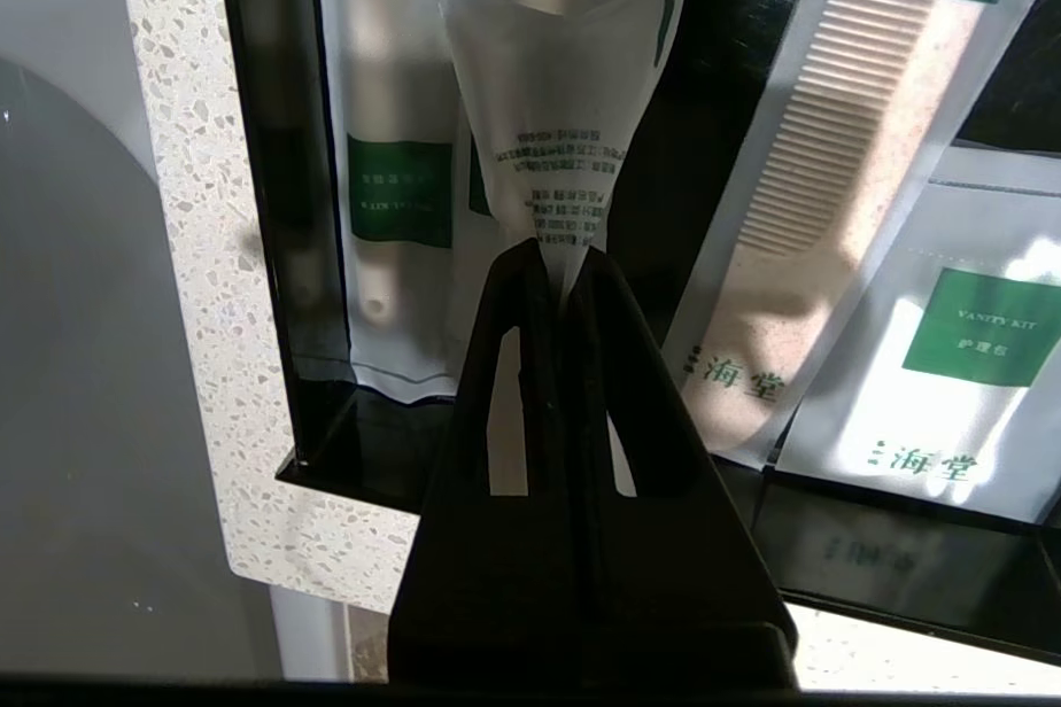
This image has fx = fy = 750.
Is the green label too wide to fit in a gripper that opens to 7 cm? no
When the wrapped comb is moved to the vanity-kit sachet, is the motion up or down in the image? down
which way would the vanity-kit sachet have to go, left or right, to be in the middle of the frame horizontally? left
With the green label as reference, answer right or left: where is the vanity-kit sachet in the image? right
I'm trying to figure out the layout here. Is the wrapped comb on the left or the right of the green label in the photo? right
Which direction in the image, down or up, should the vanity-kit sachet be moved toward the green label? up
